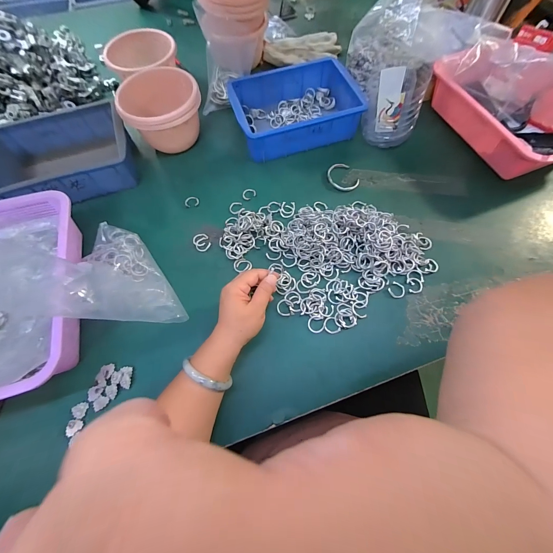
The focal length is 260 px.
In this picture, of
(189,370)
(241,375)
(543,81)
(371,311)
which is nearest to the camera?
(189,370)

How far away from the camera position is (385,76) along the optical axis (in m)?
0.484

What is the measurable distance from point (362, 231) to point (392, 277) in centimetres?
8.9

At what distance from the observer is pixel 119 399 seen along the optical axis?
1.184 feet

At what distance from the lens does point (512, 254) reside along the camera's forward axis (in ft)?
1.459

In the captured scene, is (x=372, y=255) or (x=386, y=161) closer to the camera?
(x=372, y=255)

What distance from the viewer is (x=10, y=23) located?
22.28 inches

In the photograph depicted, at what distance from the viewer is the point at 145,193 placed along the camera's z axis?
1.686ft

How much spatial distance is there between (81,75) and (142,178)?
369 mm

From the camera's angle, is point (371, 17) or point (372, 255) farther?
point (371, 17)

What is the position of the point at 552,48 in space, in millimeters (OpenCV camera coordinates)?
(502, -416, 474)

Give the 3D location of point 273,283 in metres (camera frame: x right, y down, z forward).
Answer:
(-0.004, 0.010, 0.352)

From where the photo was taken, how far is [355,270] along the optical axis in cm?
42.9

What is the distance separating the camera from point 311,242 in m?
0.428

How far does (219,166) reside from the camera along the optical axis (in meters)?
0.533

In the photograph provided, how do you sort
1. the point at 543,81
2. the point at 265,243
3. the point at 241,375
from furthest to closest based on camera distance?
the point at 543,81, the point at 265,243, the point at 241,375

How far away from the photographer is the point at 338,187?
0.495 metres

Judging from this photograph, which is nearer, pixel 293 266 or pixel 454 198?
pixel 293 266

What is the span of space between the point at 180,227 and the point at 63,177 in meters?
0.211

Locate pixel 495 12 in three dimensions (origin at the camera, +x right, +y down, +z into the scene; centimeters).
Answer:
(43.8, -52.9, 52.1)

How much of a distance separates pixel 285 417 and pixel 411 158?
564 mm

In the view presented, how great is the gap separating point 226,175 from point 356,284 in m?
0.331

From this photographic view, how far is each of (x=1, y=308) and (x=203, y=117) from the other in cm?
51.2
